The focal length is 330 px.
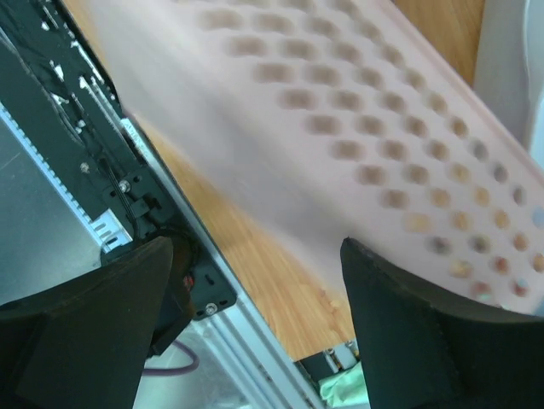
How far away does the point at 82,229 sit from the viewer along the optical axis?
402 millimetres

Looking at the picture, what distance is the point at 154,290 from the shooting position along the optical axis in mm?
129

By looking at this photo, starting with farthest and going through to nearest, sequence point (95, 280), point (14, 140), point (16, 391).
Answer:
point (14, 140)
point (95, 280)
point (16, 391)

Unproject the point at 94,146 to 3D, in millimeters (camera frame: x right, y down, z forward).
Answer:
(-200, -65, 368)

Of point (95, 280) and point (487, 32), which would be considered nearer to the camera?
point (95, 280)

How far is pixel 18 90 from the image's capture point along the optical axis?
1.162 ft

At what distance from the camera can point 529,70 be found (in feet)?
0.651

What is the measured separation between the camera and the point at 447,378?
2.56 inches

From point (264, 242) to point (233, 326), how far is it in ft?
0.420

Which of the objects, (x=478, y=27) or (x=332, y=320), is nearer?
(x=478, y=27)

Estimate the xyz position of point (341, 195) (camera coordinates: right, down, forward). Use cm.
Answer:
(3.0, -0.4, 14.2)

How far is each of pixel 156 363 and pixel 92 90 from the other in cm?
36.2

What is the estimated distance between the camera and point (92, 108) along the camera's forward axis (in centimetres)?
35.6

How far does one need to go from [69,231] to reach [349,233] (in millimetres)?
384

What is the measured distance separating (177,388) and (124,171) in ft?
1.042

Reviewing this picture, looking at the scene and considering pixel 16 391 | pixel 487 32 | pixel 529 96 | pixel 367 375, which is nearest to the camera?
pixel 16 391

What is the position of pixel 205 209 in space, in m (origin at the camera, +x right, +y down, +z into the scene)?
(-0.076, 0.006, 0.382)

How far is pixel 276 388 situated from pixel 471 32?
0.476m

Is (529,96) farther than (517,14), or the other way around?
(517,14)

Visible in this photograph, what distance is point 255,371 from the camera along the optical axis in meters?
0.451

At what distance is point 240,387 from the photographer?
46.2 centimetres

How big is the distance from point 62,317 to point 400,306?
0.080m

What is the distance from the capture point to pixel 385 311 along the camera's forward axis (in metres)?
0.096
